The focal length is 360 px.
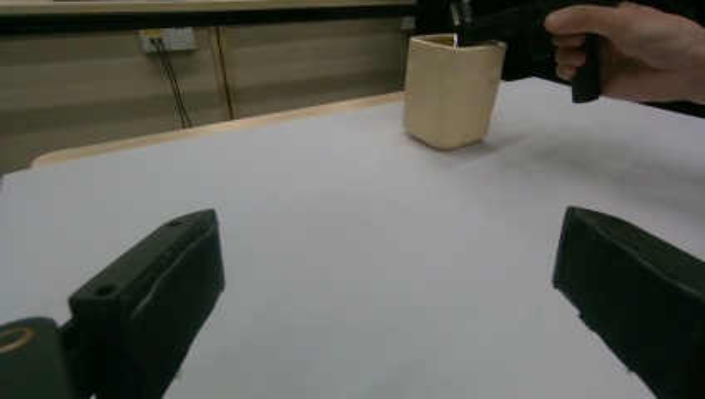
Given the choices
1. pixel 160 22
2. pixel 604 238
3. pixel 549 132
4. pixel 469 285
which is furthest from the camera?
pixel 160 22

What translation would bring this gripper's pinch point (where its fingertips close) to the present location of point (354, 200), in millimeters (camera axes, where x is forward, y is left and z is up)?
(201, 8, 7)

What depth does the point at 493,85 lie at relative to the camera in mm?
377

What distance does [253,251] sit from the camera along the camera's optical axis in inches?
10.07

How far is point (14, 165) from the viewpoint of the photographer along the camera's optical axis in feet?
3.873

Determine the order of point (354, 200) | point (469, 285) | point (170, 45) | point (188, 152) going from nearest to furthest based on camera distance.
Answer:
point (469, 285)
point (354, 200)
point (188, 152)
point (170, 45)

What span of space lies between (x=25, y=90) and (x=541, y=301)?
1.494 metres

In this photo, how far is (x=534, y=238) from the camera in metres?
0.274

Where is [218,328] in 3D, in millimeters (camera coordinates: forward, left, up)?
(202, 75, -72)

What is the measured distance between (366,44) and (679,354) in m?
1.858

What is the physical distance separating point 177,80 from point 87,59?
0.273m

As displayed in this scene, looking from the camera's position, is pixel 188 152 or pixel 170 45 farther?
pixel 170 45

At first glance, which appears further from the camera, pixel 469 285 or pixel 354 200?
pixel 354 200

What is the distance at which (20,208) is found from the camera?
11.70 inches

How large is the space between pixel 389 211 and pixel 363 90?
1.662m

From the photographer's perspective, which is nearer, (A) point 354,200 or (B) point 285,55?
(A) point 354,200

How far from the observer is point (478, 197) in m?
0.323

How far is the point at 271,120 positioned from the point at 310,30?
1198mm

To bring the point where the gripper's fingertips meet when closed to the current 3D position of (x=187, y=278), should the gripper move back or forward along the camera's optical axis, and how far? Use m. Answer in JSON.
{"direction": "back", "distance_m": 0.037}

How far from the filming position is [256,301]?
0.716 feet

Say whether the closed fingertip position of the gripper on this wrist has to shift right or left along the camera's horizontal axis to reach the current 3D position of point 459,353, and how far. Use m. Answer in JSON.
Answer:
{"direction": "right", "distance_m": 0.047}

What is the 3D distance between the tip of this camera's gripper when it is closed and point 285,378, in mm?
112

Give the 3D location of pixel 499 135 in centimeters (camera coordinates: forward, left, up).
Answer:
(44.5, -18.1, 8.0)

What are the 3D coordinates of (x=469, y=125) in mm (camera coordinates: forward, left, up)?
(391, -126, 81)

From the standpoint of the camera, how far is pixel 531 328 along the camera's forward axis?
20.4 cm

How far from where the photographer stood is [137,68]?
1246 mm

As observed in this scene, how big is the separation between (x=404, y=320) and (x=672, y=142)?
44.7 centimetres
